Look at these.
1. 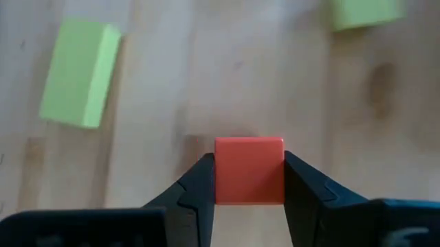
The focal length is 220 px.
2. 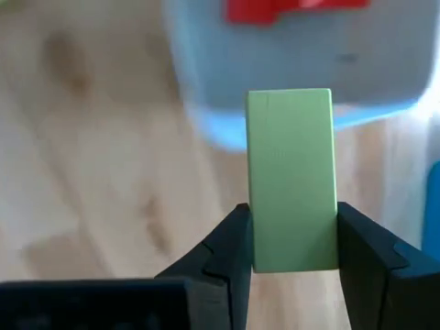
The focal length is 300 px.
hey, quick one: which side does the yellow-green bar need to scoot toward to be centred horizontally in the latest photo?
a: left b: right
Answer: a
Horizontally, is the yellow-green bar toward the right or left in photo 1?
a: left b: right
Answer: a
